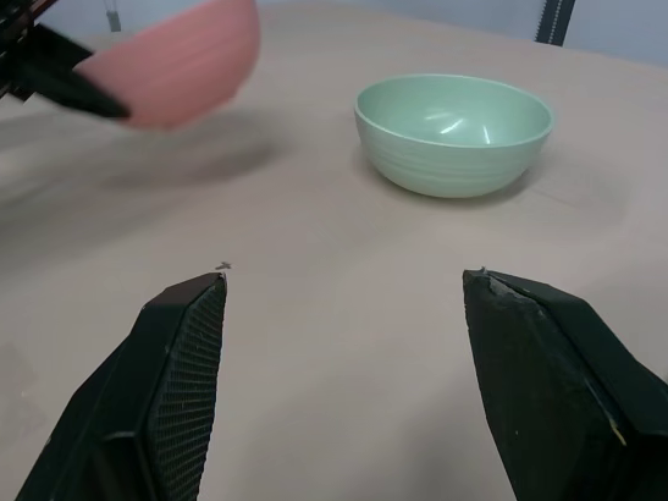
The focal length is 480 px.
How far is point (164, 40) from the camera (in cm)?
27.2
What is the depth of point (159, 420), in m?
0.06
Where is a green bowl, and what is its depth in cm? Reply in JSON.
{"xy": [453, 130], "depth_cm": 37.6}
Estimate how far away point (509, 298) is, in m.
0.08
